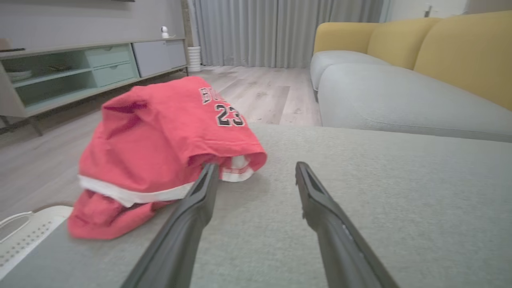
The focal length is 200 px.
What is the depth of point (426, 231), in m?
0.181
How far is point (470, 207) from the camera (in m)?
0.199
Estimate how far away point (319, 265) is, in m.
0.161
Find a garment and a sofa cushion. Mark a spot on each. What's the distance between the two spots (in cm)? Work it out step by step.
Garment: at (171, 129), depth ~ 20.1 cm
Sofa cushion: at (376, 97), depth ~ 64.7 cm
Offset in the image plane ~ 51.6 cm
Depth offset = 64.7 - 20.1 = 44.6 cm
Straight-line distance = sqrt(offset in the image plane**2 + depth offset**2) = sqrt(51.6**2 + 44.6**2) = 68.2 cm
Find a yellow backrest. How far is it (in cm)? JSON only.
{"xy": [465, 56], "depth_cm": 86.8}
